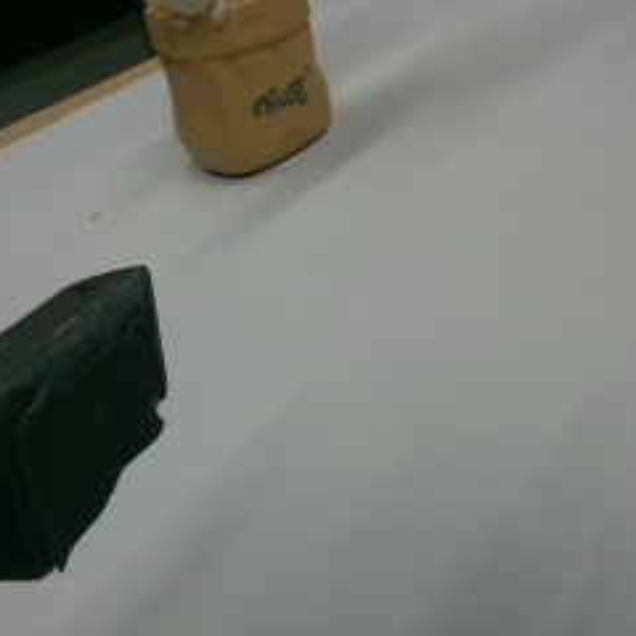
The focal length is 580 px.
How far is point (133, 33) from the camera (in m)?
1.684
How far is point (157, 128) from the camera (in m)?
0.366
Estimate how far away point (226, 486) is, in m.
0.168
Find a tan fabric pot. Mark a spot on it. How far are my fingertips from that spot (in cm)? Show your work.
Where the fingertips would meet: pixel (432, 328), depth ≈ 11.2 cm
Tan fabric pot: pixel (250, 99), depth ≈ 27.5 cm
Forward = object depth - fingertip depth = 27.5 - 11.2 = 16.3 cm
Right of the fingertips ≈ -7.3 cm
Down from the fingertips ≈ -10.7 cm
Total distance = √(forward² + right² + down²) = √(16.3² + (-7.3)² + (-10.7)²) = 20.8 cm
